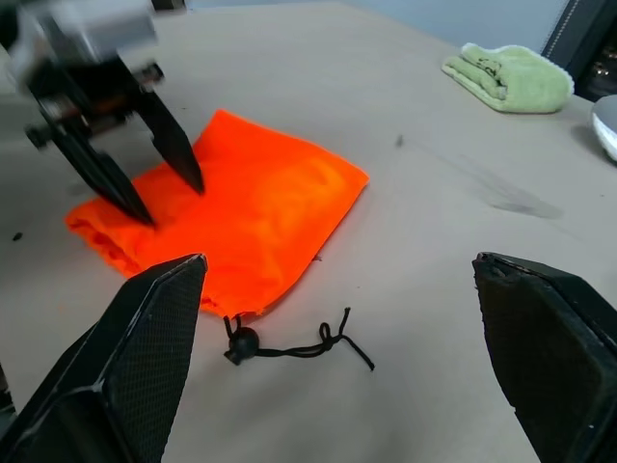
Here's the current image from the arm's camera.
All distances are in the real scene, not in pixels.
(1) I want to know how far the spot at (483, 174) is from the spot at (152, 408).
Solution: 38.5 centimeters.
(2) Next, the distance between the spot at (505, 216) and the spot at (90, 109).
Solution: 33.0 centimeters.
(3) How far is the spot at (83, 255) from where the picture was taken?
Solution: 24.3 centimeters.
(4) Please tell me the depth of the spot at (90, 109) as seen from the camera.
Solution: 23.2 centimeters.
